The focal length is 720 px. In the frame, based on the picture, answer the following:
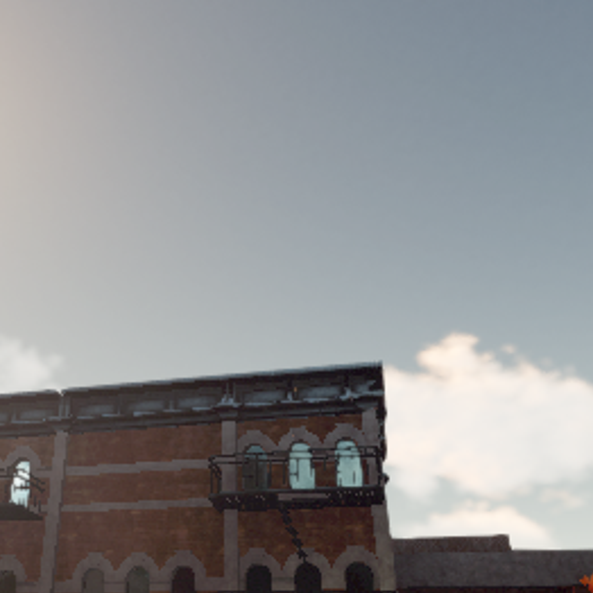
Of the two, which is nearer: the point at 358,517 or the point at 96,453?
the point at 358,517

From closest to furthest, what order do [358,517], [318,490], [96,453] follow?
[318,490] < [358,517] < [96,453]

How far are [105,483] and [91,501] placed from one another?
487 millimetres

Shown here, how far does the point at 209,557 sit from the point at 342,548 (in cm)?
270

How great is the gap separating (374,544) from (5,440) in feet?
28.8

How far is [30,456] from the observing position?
53.3 ft

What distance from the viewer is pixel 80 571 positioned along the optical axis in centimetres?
1485

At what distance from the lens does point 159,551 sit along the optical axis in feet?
49.0

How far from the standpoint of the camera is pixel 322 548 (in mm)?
14660

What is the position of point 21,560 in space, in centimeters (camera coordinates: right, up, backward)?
(-609, -584, -1509)

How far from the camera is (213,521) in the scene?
49.6 feet

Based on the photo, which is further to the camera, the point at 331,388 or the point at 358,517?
the point at 331,388

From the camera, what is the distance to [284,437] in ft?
52.0

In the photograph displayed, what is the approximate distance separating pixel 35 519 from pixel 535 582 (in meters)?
10.7

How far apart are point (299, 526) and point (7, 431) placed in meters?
7.31

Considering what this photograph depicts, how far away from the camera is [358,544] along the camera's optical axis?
14.6 meters

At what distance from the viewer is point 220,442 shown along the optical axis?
15945 mm

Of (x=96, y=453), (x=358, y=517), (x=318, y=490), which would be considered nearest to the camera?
(x=318, y=490)

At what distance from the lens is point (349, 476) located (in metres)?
15.5

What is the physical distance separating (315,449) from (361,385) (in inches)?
96.9

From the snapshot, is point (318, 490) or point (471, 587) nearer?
point (318, 490)

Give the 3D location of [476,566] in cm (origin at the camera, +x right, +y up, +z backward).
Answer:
(364, -581, -1632)

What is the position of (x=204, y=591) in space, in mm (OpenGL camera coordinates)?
(-1947, -5986, -14451)
